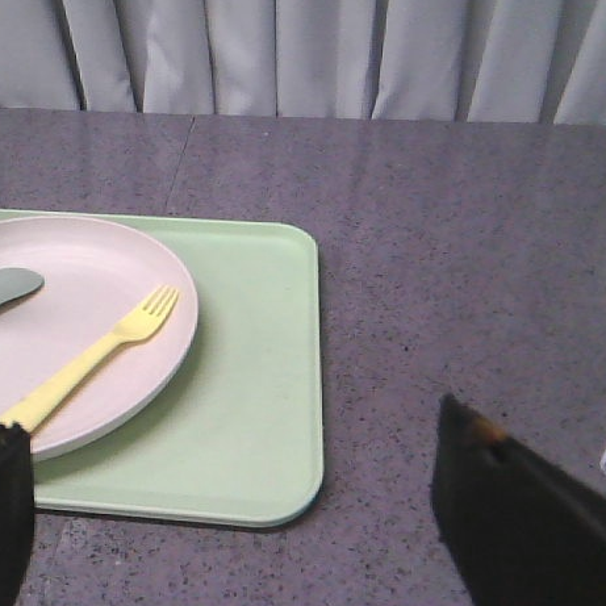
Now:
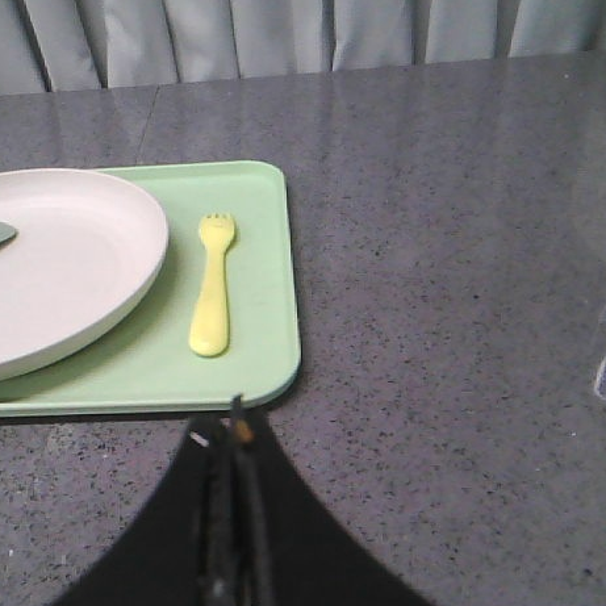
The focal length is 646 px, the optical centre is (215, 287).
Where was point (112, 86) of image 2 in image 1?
[147, 110]
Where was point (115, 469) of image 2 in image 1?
[127, 580]
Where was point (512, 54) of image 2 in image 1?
[558, 120]
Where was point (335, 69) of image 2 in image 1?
[375, 117]
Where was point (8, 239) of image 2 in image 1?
[34, 290]
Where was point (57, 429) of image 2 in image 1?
[70, 523]
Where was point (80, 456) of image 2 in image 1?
[93, 560]
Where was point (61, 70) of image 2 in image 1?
[97, 90]
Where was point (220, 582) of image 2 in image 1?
on the gripper
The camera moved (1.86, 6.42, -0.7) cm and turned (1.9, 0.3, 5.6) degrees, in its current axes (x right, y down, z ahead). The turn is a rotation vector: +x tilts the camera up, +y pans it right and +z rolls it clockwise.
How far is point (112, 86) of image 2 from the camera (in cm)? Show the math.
Same point in image 1: (147, 110)
Lens distortion: small
Corrected for the turn = (147, 110) rotated by (-1.9, -0.3, -5.6) degrees = (128, 140)
Parallax in y = 140 - 86 = 54 px
Pixels from centre = 140 - 287 = -147 px
Depth = (focal length * move down - pixels from centre * move ahead) / parallax = (646 * 6.42 - (-147) * (-0.7)) / 54 = (4147.32 - 102.9) / 54 = 4044.42 / 54 = 74.9 cm
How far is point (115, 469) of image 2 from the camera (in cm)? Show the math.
Same point in image 1: (127, 580)
Lens distortion: small
Corrected for the turn = (127, 580) rotated by (-1.9, -0.3, -5.6) degrees = (153, 614)
Parallax in y = 614 - 469 = 145 px
Pixels from centre = 614 - 287 = 327 px
Depth = (focal length * move down - pixels from centre * move ahead) / parallax = (646 * 6.42 - 327 * (-0.7)) / 145 = (4147.32 - (-228.9)) / 145 = 4376.22 / 145 = 30.2 cm
